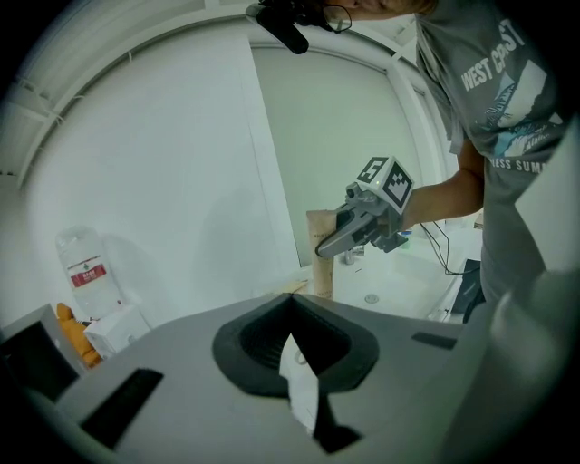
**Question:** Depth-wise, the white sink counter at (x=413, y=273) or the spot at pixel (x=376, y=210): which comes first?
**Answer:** the spot at pixel (x=376, y=210)

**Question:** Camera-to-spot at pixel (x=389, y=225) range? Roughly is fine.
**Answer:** about 7 in

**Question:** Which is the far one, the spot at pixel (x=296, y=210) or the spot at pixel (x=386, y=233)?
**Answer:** the spot at pixel (x=296, y=210)

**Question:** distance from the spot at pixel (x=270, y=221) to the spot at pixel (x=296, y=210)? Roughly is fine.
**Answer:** about 9 in

